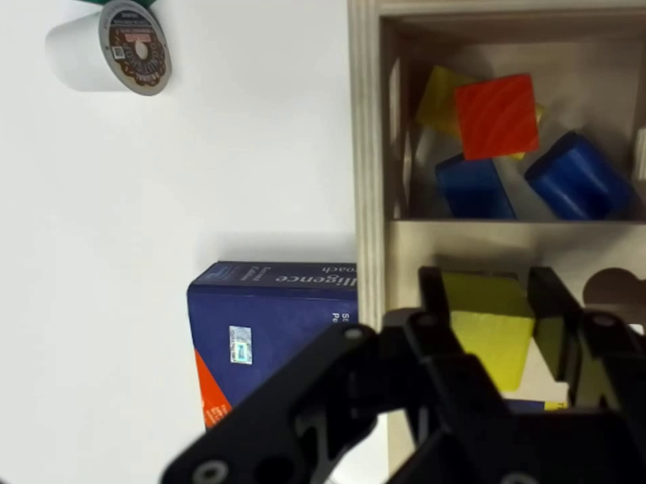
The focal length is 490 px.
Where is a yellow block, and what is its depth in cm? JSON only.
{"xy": [489, 310], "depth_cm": 15.3}
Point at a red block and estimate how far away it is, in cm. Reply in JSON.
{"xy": [495, 103], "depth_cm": 19.3}
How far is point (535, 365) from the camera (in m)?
0.19
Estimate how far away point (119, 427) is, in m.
0.40
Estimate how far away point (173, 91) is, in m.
0.30
